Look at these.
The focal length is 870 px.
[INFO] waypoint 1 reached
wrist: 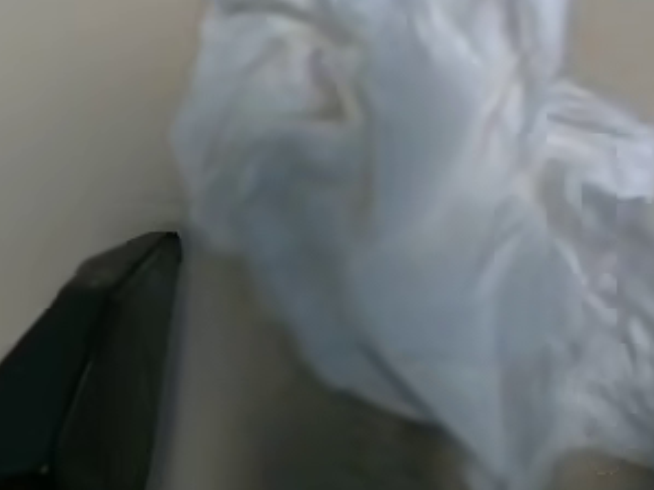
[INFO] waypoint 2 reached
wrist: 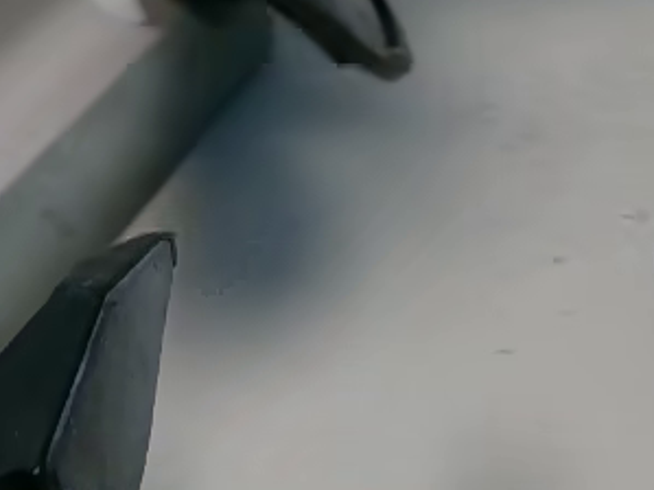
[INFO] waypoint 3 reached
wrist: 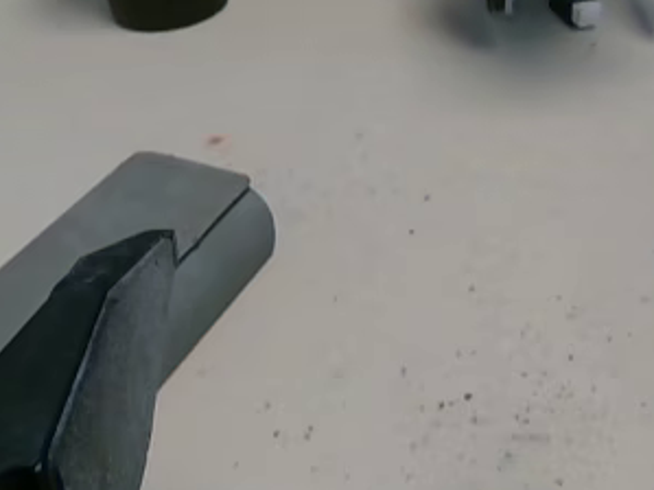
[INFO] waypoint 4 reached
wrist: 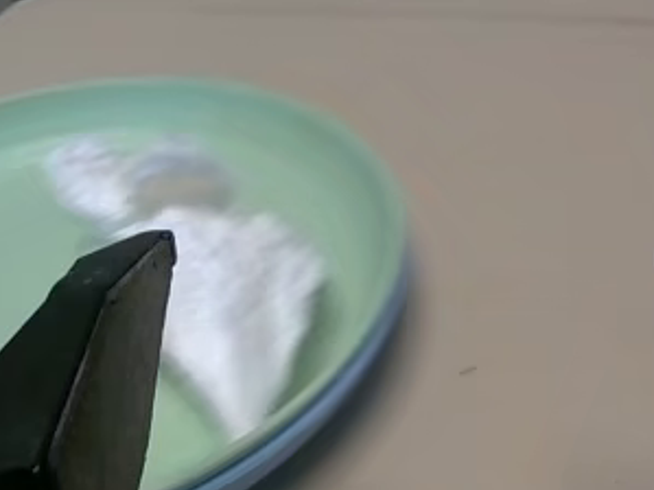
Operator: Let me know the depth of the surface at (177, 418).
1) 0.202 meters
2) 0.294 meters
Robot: 1
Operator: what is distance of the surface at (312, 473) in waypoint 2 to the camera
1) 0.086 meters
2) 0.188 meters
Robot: 2
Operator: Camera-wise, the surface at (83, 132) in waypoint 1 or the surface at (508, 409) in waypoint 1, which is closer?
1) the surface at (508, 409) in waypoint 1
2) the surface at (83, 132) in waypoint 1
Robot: 1
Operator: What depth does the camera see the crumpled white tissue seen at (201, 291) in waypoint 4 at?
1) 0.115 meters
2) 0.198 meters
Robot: 2
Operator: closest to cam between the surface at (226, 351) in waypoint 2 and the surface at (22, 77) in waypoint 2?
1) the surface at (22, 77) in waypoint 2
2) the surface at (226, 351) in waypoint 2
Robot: 2
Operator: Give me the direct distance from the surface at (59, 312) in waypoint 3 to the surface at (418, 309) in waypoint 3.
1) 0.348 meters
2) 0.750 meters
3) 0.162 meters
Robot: 3
